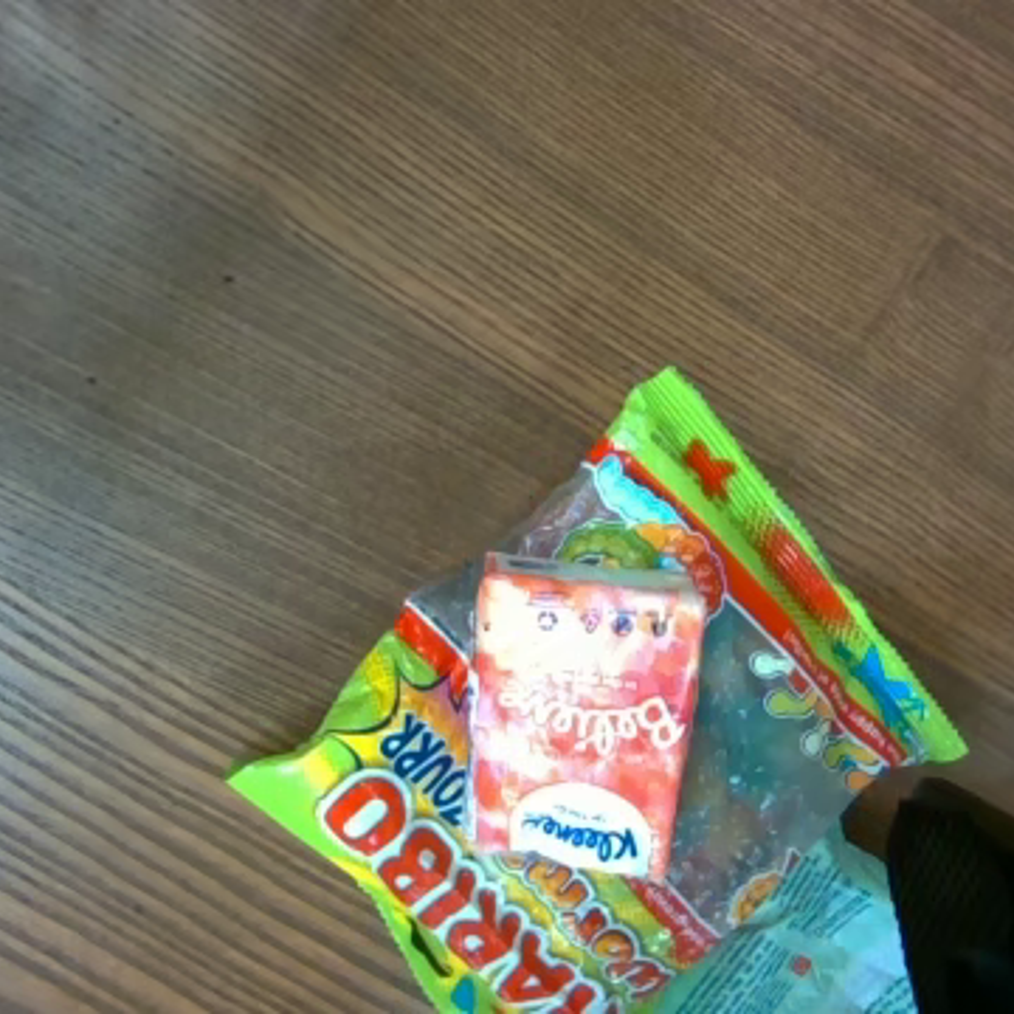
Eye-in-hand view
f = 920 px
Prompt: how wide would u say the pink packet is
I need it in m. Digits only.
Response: 0.050

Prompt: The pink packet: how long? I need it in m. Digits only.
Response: 0.072

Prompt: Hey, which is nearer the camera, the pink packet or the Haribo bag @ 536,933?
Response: pink packet

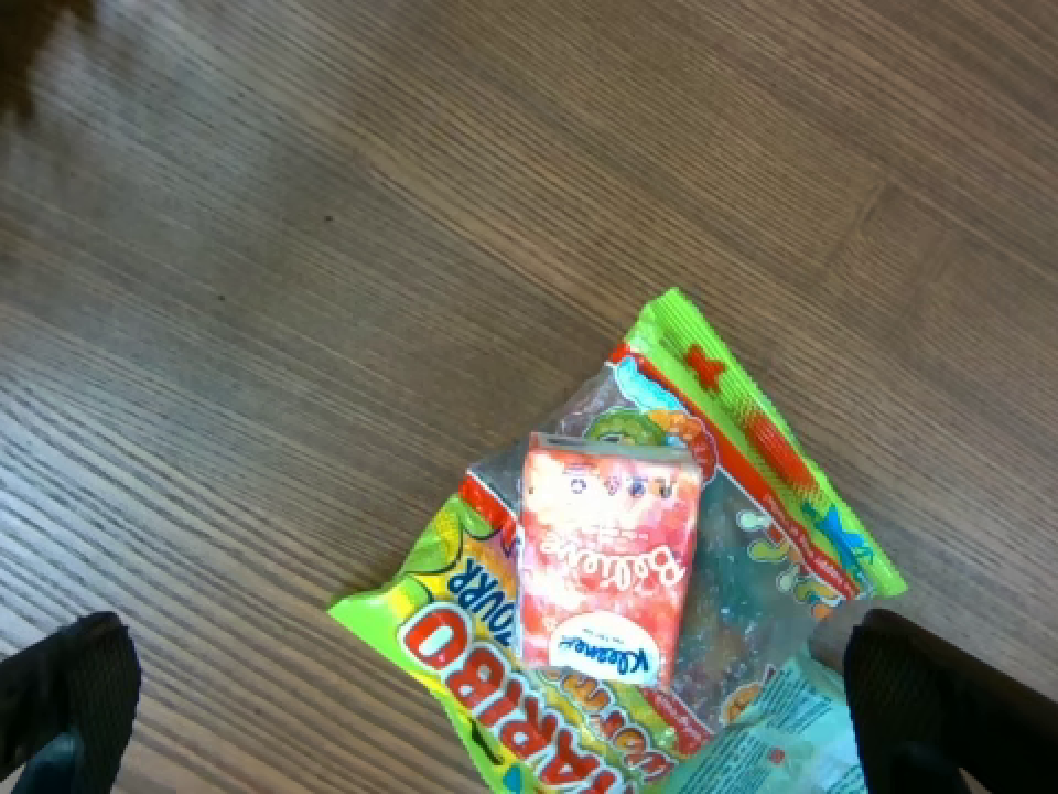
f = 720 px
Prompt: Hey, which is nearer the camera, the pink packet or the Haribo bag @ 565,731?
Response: pink packet

